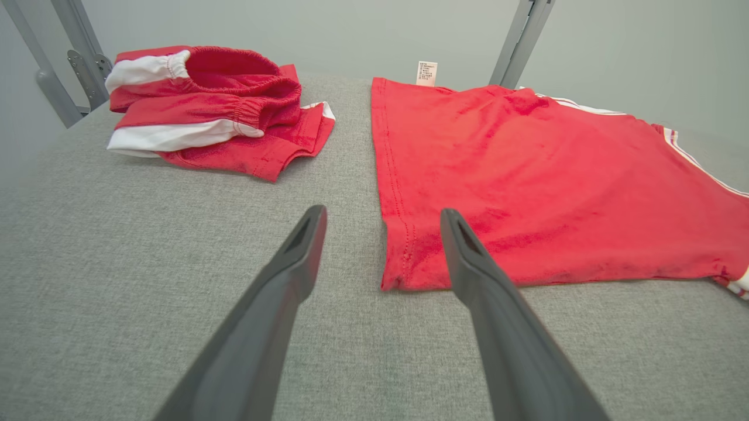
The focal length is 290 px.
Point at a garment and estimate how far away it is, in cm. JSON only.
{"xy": [206, 98], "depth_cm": 21.2}
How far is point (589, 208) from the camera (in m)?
0.237
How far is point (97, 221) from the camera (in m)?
0.187
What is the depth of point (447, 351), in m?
0.159
